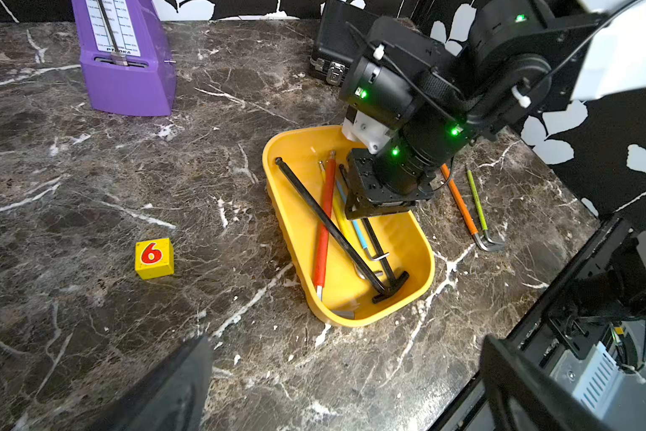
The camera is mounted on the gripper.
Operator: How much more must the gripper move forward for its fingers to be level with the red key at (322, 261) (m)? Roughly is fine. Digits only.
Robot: 0.21
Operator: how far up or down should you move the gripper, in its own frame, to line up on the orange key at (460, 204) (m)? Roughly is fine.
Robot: 0.15 down
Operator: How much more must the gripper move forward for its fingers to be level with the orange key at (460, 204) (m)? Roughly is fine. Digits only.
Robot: 0.36
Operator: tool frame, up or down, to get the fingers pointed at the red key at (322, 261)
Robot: down
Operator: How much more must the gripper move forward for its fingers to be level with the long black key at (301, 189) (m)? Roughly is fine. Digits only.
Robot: 0.26
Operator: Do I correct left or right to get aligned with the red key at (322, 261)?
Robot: left
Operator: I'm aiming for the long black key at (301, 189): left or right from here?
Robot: left
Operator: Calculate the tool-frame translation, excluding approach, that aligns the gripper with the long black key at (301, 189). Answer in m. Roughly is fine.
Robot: 0.06 left, 0.07 down
